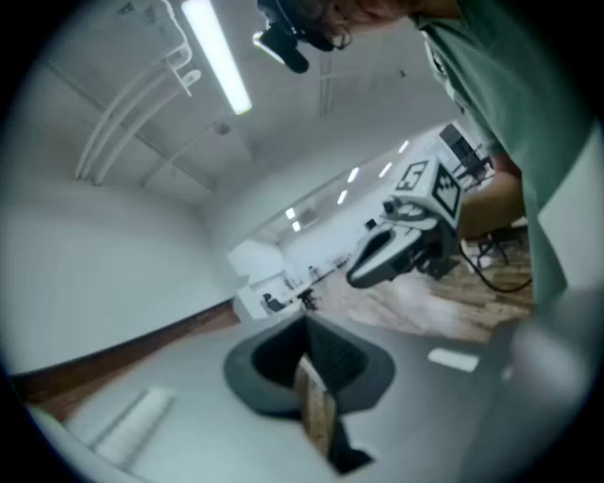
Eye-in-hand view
Operator: Given point (360, 295) and point (422, 213), return the one closer to the camera. Tell me briefly.
Robot: I'd say point (422, 213).
Operator: In this image, is point (347, 140) over 3 feet away from the camera?
Robot: yes
Operator: What is the Euclidean distance between point (348, 188) and point (347, 140) in feet? Tell me briefly.
Robot: 12.6 feet
Operator: Roughly how far is point (378, 133) from point (422, 213) in the actual scene in feet? Tell me briefly.
Robot: Best guess: 10.7 feet.
Operator: In the actual world, point (367, 216) is how far from point (392, 135) in feet? Tell me briefly.
Robot: Approximately 17.2 feet.
Operator: Compute the depth of point (367, 216) in camera coordinates. In feet, please. Tell me briefly.
Robot: The depth is 23.3 feet.
Operator: how far away is point (348, 188) from the camera in this shot
In feet, please. Tell me briefly.
Robot: Point (348, 188) sits about 19.2 feet away.
Operator: What's the distance from my viewpoint to point (378, 133) in feet? Tell me briefly.
Robot: Its depth is about 7.3 feet.
